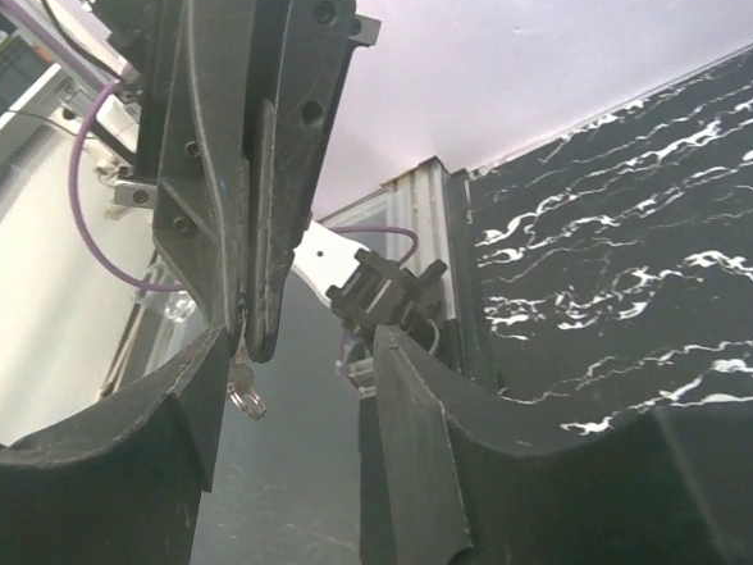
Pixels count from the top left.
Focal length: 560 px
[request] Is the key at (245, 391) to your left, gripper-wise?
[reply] Yep
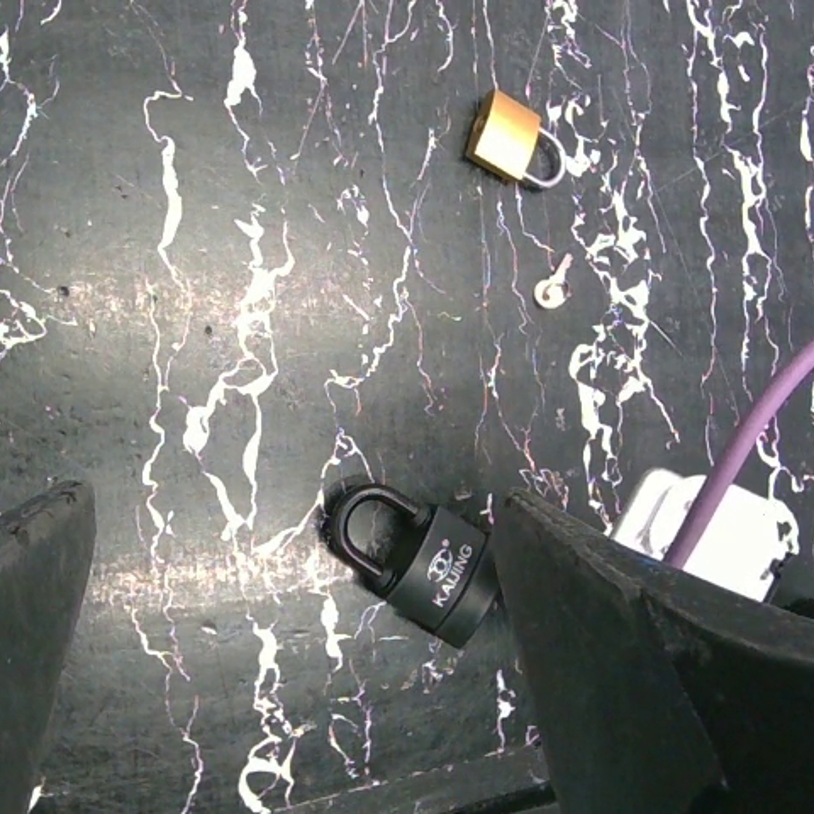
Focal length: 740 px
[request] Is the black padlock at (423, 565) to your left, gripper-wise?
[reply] Nope
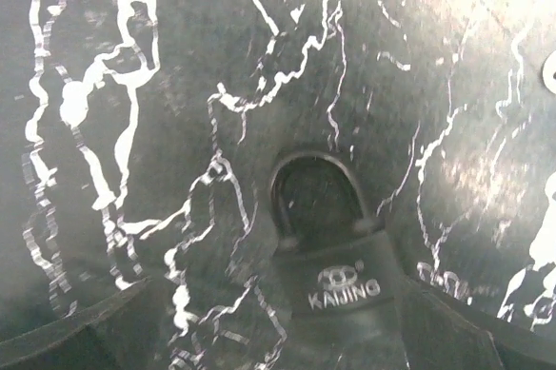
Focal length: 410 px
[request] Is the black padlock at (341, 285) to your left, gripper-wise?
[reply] Nope
